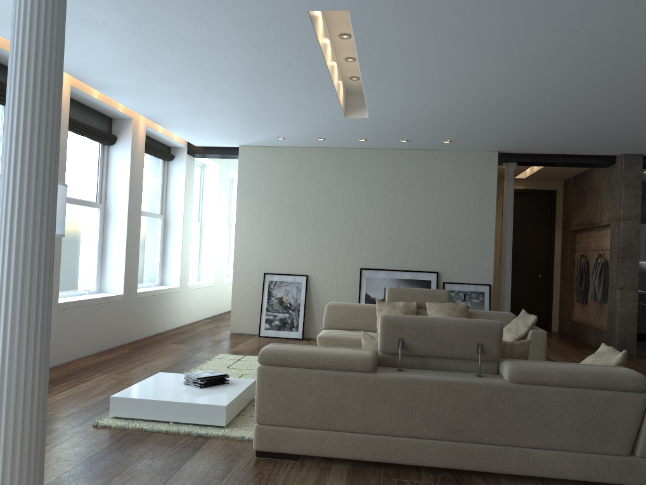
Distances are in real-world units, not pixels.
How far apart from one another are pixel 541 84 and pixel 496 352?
9.47 ft

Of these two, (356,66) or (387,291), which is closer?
(356,66)

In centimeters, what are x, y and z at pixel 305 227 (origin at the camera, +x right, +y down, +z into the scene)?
(-27, -23, 882)

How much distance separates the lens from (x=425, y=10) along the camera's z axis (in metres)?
3.80

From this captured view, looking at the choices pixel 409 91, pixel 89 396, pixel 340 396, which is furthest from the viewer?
pixel 409 91

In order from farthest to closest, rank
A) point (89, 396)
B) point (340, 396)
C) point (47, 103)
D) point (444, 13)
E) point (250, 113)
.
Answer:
point (250, 113)
point (89, 396)
point (444, 13)
point (340, 396)
point (47, 103)

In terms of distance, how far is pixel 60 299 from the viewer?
629 cm

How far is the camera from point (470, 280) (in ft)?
27.8

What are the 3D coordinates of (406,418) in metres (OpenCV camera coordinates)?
(0.51, 1.09, 3.47)

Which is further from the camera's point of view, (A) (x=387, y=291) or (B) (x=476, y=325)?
(A) (x=387, y=291)

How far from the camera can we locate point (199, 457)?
3.56 meters

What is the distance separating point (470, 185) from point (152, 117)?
4.67m

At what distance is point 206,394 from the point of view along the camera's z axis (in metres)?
4.39

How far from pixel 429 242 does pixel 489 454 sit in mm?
5361

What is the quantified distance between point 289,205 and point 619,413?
6.20m

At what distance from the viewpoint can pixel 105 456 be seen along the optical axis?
11.5 feet

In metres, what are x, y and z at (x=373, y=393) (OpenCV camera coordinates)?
(0.32, 0.94, 3.50)

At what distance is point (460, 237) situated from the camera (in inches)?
335

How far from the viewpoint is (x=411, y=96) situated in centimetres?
582

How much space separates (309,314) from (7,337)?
7109 mm

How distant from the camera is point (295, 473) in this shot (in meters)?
3.38

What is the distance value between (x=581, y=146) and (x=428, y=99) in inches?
127

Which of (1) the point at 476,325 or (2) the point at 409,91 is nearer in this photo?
(1) the point at 476,325
